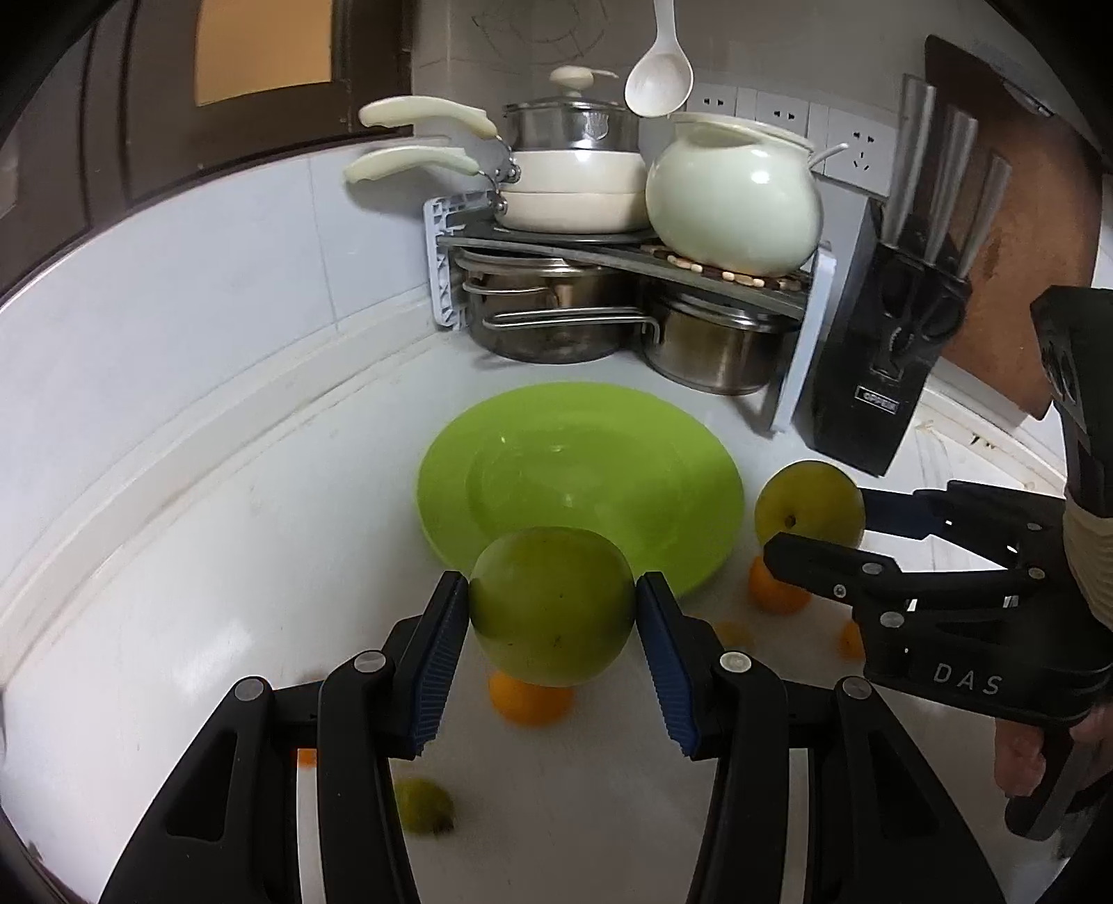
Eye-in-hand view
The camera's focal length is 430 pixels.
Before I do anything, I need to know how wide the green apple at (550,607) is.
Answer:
roughly 4.3 centimetres
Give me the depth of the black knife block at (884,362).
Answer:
roughly 26.2 centimetres
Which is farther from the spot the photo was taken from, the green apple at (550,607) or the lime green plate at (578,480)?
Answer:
the lime green plate
